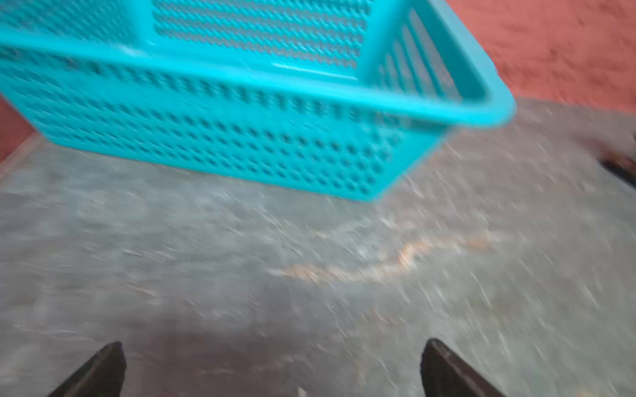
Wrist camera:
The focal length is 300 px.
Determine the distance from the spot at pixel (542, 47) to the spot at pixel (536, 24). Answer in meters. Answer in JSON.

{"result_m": 0.033}

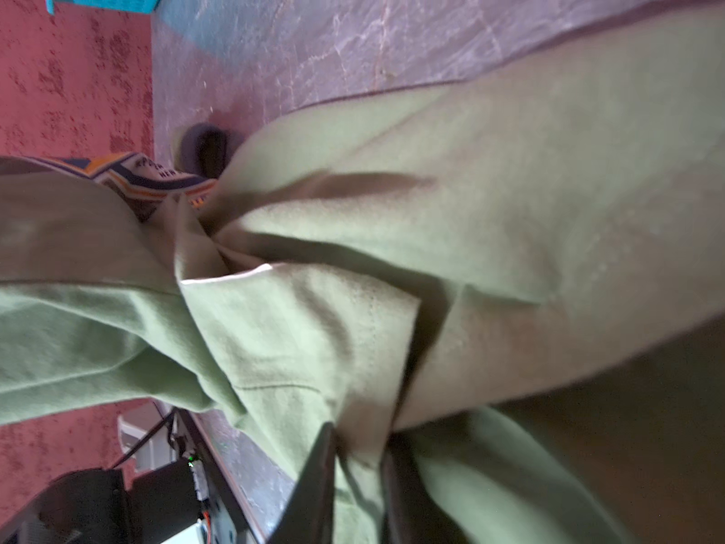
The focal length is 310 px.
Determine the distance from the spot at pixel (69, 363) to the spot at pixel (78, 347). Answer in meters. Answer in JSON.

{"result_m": 0.007}

